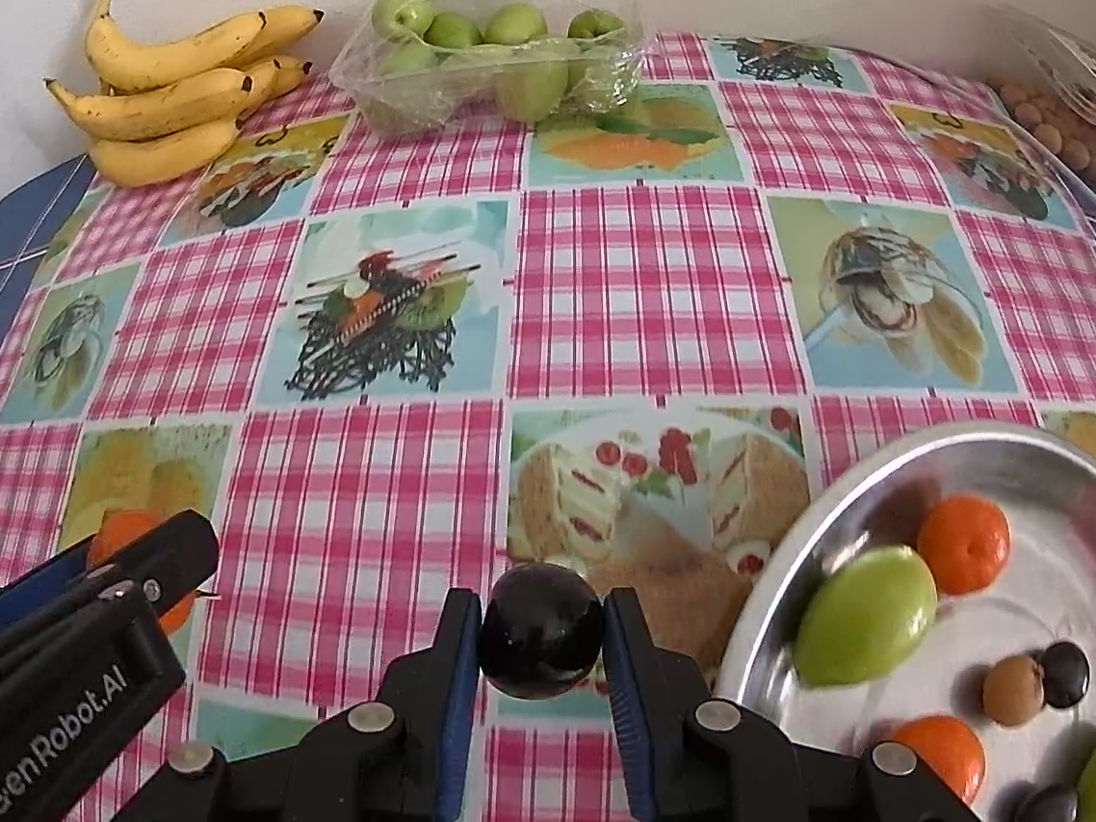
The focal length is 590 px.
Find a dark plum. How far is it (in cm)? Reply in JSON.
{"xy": [540, 644], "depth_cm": 10.6}
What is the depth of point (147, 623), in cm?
7.7
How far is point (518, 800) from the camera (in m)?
0.17
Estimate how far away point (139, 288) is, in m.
0.30
